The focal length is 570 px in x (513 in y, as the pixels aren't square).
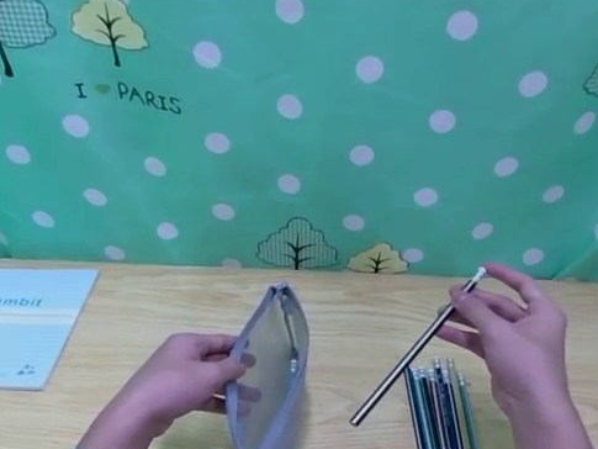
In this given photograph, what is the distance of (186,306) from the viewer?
27.52 inches

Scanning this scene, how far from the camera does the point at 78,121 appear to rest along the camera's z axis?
0.629m

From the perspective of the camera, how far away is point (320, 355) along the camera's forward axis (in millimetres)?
624

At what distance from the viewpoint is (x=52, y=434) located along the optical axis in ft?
1.718

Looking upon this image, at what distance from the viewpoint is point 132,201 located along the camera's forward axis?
2.287 feet

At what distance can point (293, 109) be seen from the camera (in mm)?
607

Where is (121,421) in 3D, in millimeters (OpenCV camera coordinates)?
(-121, 148, 374)

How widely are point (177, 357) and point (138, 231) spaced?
336 mm

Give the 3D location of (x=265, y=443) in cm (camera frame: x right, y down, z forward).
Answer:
(-2.4, 17.5, 39.9)

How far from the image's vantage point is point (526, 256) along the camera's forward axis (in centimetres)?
74.0

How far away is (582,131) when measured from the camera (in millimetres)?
631

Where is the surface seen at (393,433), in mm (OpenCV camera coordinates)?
(91, 223, 537)

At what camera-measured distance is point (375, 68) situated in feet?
1.888

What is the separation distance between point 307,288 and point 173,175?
0.735 ft

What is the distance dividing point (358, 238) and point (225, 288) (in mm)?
183

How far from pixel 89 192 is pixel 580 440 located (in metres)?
0.576
